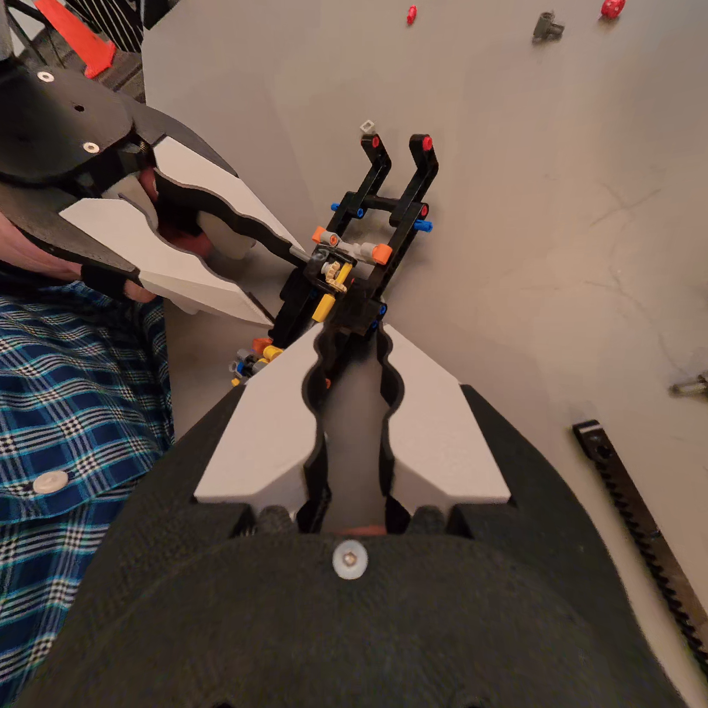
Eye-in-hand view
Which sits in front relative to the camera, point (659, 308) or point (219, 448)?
Going with point (219, 448).
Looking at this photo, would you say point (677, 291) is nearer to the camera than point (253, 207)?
yes
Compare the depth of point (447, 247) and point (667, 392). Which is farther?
That would be point (447, 247).
